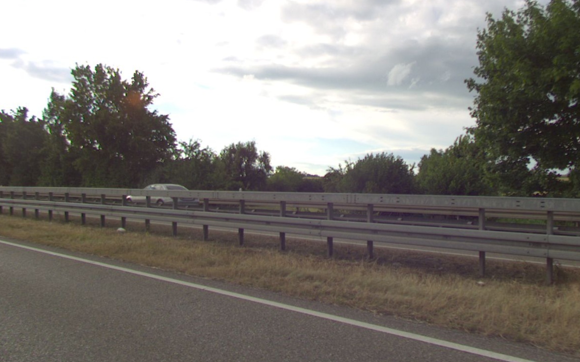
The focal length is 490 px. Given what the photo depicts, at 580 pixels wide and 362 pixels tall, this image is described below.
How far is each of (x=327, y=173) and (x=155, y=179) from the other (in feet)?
66.6

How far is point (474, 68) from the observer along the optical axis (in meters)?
20.4

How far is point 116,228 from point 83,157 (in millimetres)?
29231

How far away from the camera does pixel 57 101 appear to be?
44438 millimetres

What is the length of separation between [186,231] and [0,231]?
533cm

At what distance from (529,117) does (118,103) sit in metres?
29.8

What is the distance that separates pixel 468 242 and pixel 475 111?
42.9 ft

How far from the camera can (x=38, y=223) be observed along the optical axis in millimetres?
17532

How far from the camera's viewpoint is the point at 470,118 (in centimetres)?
2145

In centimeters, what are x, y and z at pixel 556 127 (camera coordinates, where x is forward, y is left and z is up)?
(1966, -1072, 209)

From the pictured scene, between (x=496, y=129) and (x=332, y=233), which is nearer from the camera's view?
(x=332, y=233)

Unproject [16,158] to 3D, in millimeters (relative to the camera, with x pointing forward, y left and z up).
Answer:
(51453, 28243, 2332)

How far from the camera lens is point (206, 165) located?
34238mm

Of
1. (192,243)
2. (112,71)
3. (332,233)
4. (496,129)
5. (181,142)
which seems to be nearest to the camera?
(332,233)

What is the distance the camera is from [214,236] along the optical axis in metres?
13.0

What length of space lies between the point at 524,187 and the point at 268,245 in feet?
42.4

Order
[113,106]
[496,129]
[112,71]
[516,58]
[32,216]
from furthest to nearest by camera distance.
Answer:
[113,106] → [112,71] → [32,216] → [496,129] → [516,58]

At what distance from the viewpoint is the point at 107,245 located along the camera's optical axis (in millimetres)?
10920

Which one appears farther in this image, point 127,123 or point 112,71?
point 112,71

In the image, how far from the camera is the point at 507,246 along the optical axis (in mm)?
6984

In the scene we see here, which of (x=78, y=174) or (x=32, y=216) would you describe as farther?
(x=78, y=174)

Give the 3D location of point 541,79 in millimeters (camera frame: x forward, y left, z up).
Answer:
(15889, -8202, 3232)

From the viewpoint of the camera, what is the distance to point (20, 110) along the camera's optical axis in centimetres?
5293
